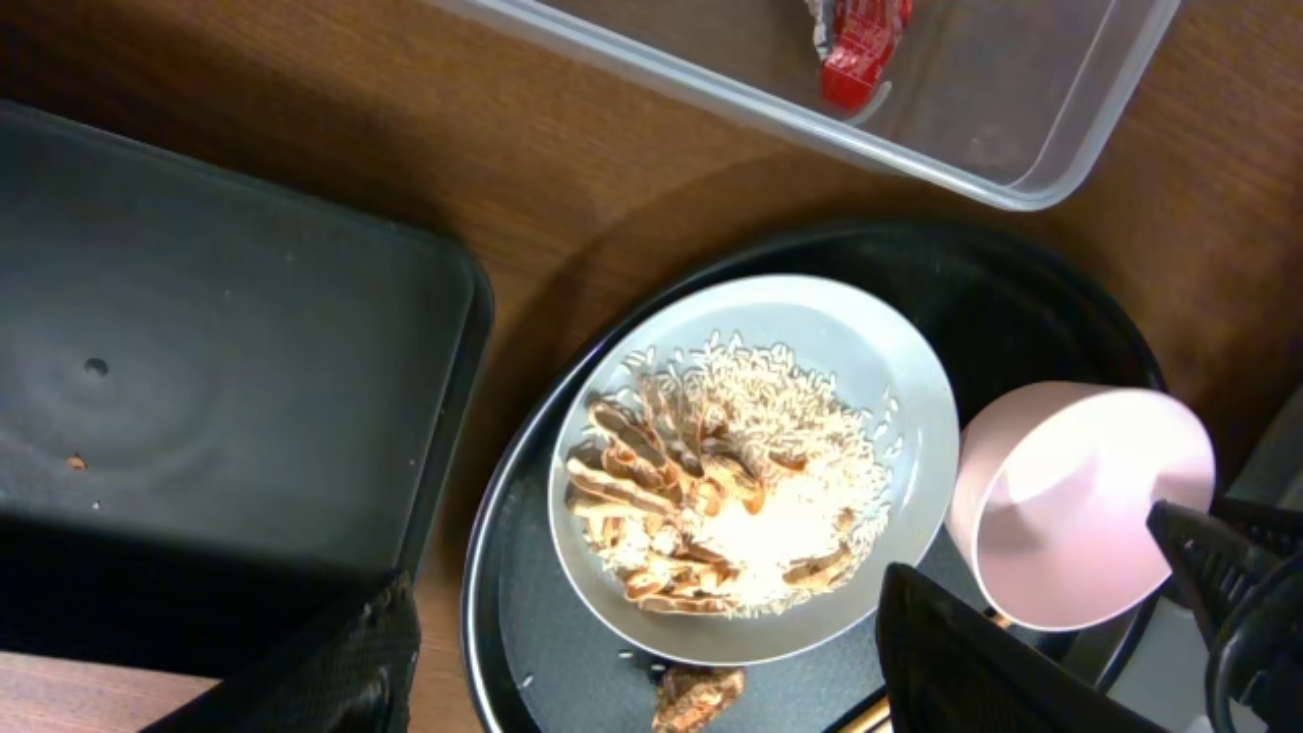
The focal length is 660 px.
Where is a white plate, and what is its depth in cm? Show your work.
Pixel: (852, 339)
Endpoints: (602, 621), (904, 318)
Size in pixels = sqrt((904 - 602)^2 + (621 - 318)^2) = 428 px
Physical size: about 18.8 cm
Distance = focal length * physical size / size in pixels = 660 * 18.8 / 428 = 29.0 cm
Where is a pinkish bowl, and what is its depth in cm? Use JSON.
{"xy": [1080, 450], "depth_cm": 33.4}
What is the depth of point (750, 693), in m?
0.346
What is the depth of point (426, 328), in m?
0.264
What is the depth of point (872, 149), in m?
0.178
